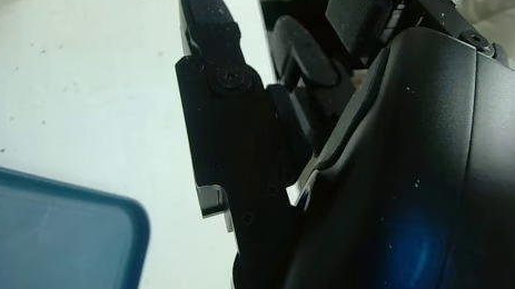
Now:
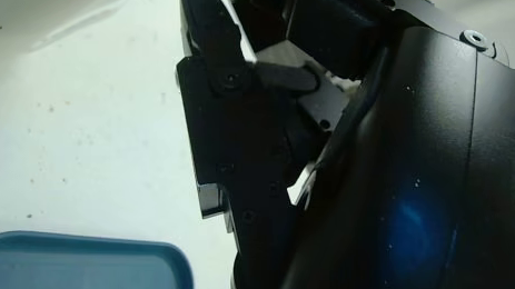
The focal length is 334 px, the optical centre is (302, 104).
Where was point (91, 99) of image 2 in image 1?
[86, 46]
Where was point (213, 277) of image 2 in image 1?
[171, 237]
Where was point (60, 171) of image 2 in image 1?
[41, 113]
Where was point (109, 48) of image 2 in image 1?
out of view
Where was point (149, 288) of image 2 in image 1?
[105, 237]
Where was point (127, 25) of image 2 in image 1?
out of view
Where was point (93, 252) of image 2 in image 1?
[58, 195]
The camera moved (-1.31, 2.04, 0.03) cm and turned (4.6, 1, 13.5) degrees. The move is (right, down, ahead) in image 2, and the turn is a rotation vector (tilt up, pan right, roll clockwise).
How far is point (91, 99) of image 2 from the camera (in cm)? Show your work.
Same point in image 1: (86, 46)
Lens distortion: small
With the camera's turn undone = (86, 46) rotated by (-4.6, -1, -13.5) degrees = (74, 125)
Disparity in y = 125 - 99 = 26 px
Pixels from centre = 125 - 104 = 21 px
Depth = (focal length × move down - pixels from centre × move ahead) / disparity = (334 × 2.04 - 21 × 0.03) / 26 = (681.36 - 0.63) / 26 = 680.73 / 26 = 26.2 cm
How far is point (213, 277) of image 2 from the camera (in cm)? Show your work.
Same point in image 1: (171, 237)
Lens distortion: small
With the camera's turn undone = (171, 237) rotated by (-4.6, -1, -13.5) degrees = (198, 299)
Disparity in y = 299 - 277 = 22 px
Pixels from centre = 299 - 104 = 195 px
Depth = (focal length × move down - pixels from centre × move ahead) / disparity = (334 × 2.04 - 195 × 0.03) / 22 = (681.36 - 5.85) / 22 = 675.51 / 22 = 30.7 cm
